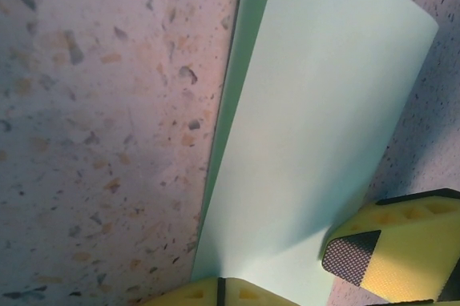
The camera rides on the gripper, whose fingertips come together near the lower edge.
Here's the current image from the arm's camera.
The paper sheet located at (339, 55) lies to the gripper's right.
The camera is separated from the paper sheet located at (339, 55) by 0.090 meters.
